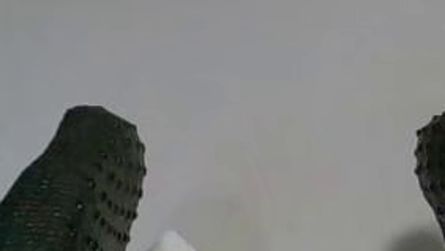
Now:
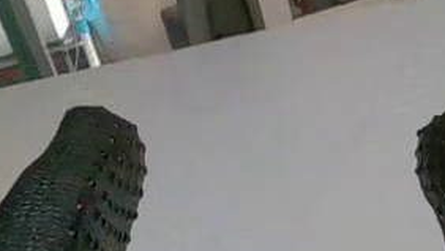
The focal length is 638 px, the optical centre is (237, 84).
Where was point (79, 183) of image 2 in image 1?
on the gripper
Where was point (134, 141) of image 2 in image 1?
on the gripper
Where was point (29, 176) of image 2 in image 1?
on the gripper
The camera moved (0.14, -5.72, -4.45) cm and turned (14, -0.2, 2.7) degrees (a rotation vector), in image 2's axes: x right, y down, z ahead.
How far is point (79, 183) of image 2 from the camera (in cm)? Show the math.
In image 1: it moves with the camera, so can't triangulate
Estimated depth ≈ 7.8 cm
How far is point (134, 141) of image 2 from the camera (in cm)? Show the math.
In image 1: it moves with the camera, so can't triangulate
Estimated depth ≈ 10.4 cm
